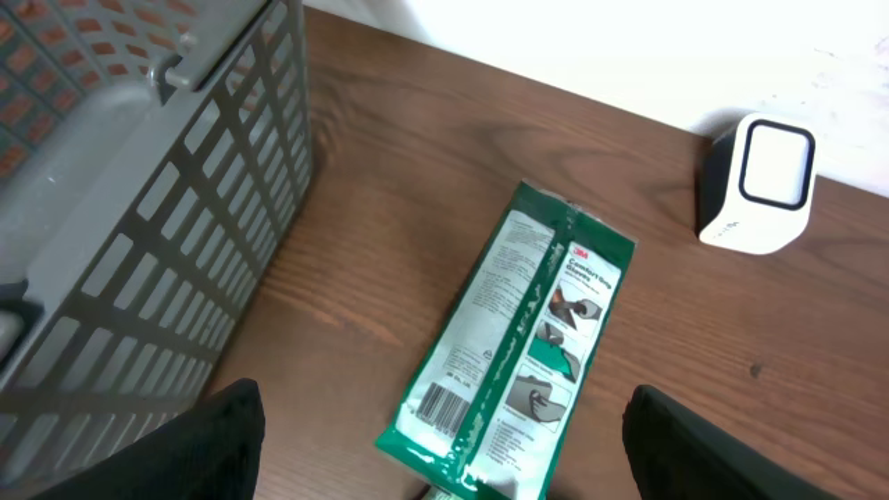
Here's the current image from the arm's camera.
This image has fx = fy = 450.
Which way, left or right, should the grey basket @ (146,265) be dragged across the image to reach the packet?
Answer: right
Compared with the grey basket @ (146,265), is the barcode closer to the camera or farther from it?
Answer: farther
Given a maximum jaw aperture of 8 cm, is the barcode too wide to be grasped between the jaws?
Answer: No
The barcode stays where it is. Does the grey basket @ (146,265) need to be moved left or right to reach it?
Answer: right
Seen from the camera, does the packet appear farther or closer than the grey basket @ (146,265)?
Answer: farther
